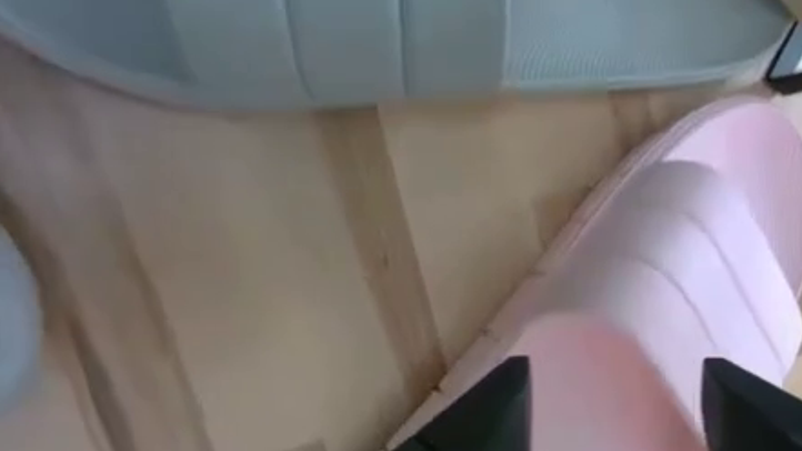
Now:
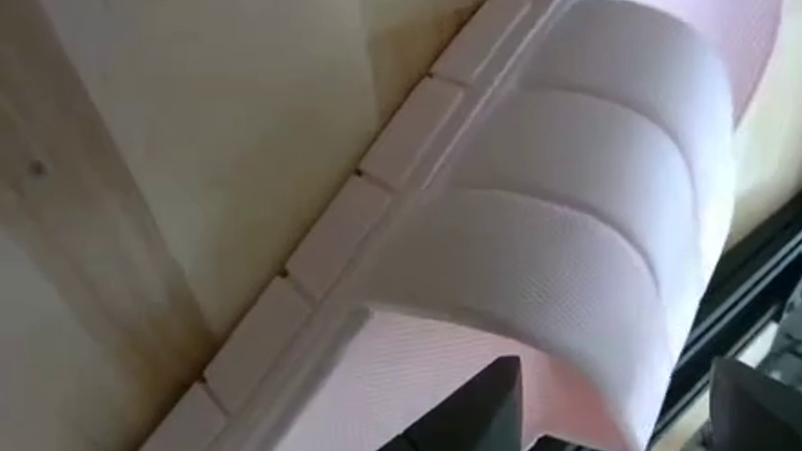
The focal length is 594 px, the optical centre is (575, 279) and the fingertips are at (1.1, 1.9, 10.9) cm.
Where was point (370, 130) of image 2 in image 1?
[537, 251]
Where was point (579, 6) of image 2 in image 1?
[647, 169]
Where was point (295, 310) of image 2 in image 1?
[489, 348]
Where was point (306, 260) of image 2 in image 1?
[498, 323]
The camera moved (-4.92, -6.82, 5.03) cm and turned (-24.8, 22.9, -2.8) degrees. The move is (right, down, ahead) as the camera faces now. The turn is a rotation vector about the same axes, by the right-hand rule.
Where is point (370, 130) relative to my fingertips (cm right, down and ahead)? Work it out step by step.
Same point in image 1: (537, 251)
Lens distortion: small
Without the rotation = (537, 251) rotated by (24.8, -22.9, 2.8) degrees = (259, -66)
Disparity in y = -66 − 130 = -196 px
Pixels from centre = -66 − 279 = -345 px
Depth = (focal length × move down − pixels from centre × move ahead) / disparity = (594 × (-6.82) − (-345) × 5.03) / (-196) = (-4051.08 − (-1735.35)) / (-196) = -2315.73 / (-196) = 11.8 cm
Right of the camera = (x − centre x) × depth / focal length = (370 − 575) × 11.8 / 594 = -4.1 cm
Down from the camera = (y − centre y) × depth / focal length = (130 − 279) × 11.8 / 594 = -3.0 cm
Offset = (right, down, depth) − fingertips = (-4.1, -3.0, 11.8) − (1.1, 1.9, 10.9) = (-5.2, -4.9, 0.9) cm
Would the fingertips close on that exact spot? no
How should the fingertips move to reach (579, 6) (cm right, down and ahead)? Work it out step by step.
Same point in image 1: (647, 169)
Lens distortion: small
Without the rotation = (647, 169) rotated by (24.8, -22.9, 2.8) degrees = (405, -157)
Disparity in x = 405 − 579 = -174 px
Pixels from centre = 405 − 575 = -170 px
Depth = (focal length × move right − pixels from centre × move ahead) / disparity = (594 × (-4.92) − (-170) × 5.03) / (-174) = (-2922.48 − (-855.1)) / (-174) = -2067.38 / (-174) = 11.9 cm
Right of the camera = (x − centre x) × depth / focal length = (579 − 575) × 11.9 / 594 = 0.1 cm
Down from the camera = (y − centre y) × depth / focal length = (6 − 279) × 11.9 / 594 = -5.5 cm
Offset = (right, down, depth) − fingertips = (0.1, -5.5, 11.9) − (1.1, 1.9, 10.9) = (-1.0, -7.4, 1.0) cm
Would the fingertips close on that exact spot? no
